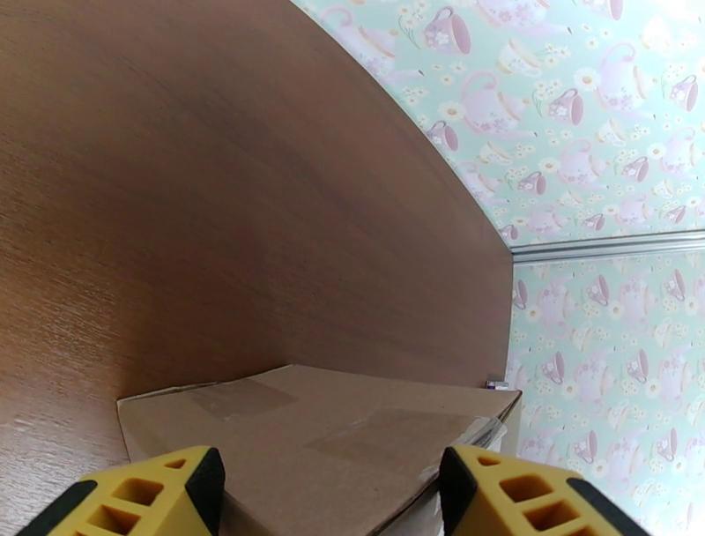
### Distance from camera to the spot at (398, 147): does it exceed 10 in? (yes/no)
Yes

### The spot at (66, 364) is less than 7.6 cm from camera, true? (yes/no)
No

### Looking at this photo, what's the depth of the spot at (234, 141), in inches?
About 9 in

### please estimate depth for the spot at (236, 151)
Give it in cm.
About 24 cm

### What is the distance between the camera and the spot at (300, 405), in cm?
About 17 cm

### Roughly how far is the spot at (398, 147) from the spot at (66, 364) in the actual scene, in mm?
About 378 mm

